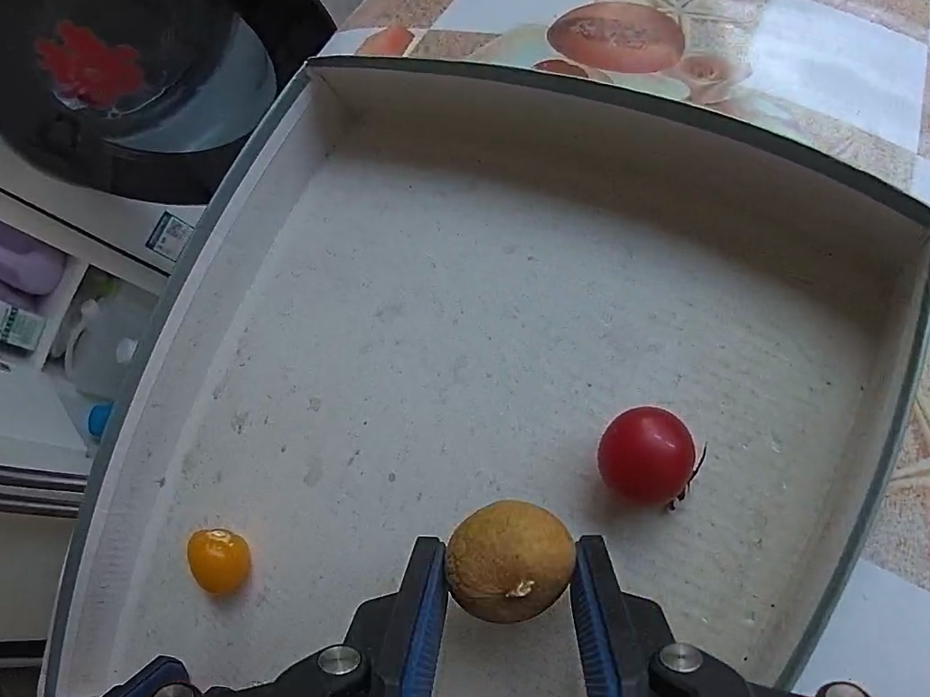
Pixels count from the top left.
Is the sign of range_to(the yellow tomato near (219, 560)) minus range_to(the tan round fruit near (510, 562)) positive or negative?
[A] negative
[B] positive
[B]
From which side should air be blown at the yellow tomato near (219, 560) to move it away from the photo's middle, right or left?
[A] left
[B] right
[B]
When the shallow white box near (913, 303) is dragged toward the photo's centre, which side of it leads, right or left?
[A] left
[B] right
[A]
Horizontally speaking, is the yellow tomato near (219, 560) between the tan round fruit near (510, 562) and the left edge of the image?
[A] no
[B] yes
[B]
